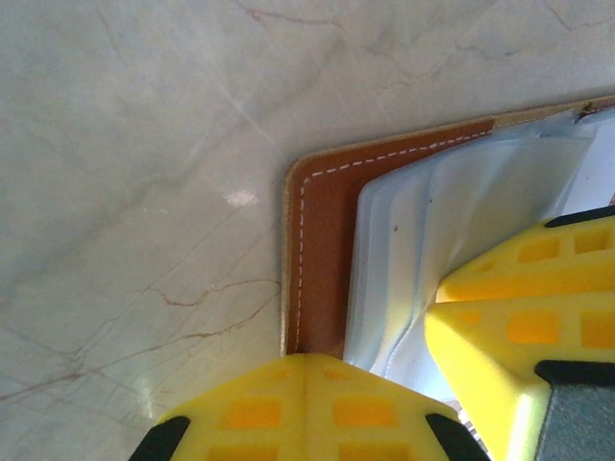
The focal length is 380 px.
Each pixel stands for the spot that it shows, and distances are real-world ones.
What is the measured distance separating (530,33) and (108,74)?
9.2 cm

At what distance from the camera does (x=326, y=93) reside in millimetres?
64

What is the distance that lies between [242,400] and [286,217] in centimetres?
3.5

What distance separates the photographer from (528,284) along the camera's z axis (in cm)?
9.5

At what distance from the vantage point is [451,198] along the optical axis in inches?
3.66

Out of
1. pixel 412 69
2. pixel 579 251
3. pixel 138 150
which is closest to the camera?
pixel 138 150

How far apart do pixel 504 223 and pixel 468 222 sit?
2.0 centimetres

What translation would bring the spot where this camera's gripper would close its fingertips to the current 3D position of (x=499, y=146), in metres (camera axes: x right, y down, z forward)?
(0.050, -0.057, 0.003)

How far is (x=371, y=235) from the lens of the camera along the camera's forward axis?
0.266ft

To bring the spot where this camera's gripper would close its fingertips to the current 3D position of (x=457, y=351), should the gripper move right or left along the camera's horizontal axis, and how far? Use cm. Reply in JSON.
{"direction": "right", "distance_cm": 3.6}

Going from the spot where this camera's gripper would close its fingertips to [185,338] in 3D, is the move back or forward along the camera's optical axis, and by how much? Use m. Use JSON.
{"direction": "back", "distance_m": 0.021}

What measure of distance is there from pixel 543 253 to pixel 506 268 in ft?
0.04

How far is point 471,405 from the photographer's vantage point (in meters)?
0.09

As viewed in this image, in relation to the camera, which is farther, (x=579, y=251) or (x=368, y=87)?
(x=579, y=251)

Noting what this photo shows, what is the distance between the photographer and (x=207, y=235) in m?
0.06

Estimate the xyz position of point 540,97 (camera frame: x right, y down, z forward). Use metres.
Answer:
(0.065, -0.037, 0.103)

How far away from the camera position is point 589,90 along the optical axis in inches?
4.58

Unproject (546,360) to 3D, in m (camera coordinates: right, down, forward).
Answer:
(0.046, 0.024, 0.070)

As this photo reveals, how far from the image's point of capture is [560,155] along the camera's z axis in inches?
4.60

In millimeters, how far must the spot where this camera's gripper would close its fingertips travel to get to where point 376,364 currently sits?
23

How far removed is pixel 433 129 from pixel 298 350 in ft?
0.19

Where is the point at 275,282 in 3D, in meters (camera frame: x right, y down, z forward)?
(-0.006, 0.011, 0.079)

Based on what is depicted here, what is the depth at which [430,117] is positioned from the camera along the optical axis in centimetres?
8.1

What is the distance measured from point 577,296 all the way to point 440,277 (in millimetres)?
32

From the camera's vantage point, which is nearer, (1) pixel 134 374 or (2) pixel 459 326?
(1) pixel 134 374

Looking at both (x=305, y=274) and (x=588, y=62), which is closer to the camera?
(x=305, y=274)

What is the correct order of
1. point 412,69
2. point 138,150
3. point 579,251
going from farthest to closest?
point 579,251 > point 412,69 > point 138,150
